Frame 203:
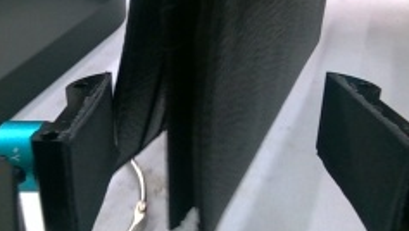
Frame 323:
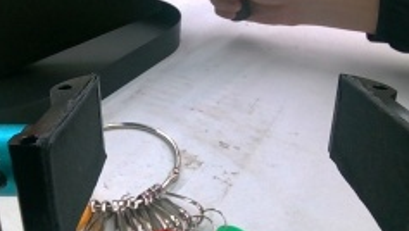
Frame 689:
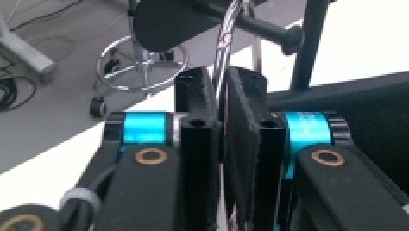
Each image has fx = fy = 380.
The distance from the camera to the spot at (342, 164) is 2.8 in.
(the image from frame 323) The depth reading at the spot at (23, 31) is 13.2 in.
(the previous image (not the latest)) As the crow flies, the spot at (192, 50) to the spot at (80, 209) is 13.5 in.
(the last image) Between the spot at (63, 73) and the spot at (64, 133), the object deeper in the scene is the spot at (63, 73).
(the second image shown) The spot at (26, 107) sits 10.2 in from the camera.
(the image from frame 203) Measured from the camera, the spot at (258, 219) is 7.3 in away.
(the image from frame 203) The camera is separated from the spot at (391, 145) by 3.0 in.
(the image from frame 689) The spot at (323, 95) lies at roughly 9.2 in from the camera.
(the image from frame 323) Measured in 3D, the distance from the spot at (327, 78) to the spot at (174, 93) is 6.2 in.
